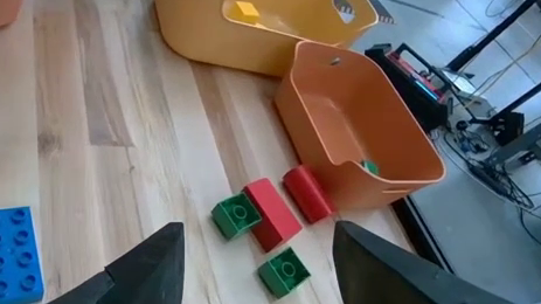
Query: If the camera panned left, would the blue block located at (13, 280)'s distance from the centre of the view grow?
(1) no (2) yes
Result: 1
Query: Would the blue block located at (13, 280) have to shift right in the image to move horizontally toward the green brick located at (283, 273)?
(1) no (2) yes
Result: 2
